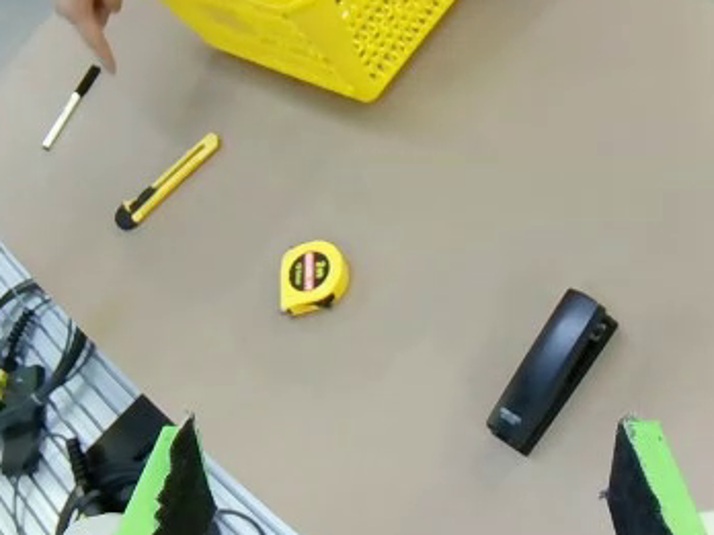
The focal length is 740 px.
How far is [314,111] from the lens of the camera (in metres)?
0.76

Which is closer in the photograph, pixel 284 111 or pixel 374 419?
pixel 374 419

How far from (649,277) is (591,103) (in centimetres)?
17.7

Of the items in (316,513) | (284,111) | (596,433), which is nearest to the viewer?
(596,433)

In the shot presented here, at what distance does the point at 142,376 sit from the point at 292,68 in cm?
34.2

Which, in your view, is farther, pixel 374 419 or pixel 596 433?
pixel 374 419

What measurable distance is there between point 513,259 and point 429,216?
0.295ft

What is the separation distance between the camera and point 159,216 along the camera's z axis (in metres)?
0.78

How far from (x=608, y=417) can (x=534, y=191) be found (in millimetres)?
203

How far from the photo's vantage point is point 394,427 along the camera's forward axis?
56.3cm

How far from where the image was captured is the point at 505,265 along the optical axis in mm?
588

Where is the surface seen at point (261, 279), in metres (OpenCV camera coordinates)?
(-0.088, 0.012, 0.681)

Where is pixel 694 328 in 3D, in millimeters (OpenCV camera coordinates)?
(243, 48, 502)

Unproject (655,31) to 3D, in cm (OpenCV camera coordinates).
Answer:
(27.6, -21.6, 62.7)

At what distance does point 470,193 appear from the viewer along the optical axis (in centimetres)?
63.2

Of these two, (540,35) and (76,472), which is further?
(76,472)

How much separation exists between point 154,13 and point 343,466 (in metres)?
0.71

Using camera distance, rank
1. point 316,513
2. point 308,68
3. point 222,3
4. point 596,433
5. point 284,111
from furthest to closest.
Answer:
point 284,111
point 308,68
point 222,3
point 316,513
point 596,433

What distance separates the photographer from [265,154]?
75.3 cm

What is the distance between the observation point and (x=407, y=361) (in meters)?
0.58

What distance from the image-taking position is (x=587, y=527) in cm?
47.1

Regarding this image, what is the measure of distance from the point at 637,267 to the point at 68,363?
70.0 cm

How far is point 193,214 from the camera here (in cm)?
75.6
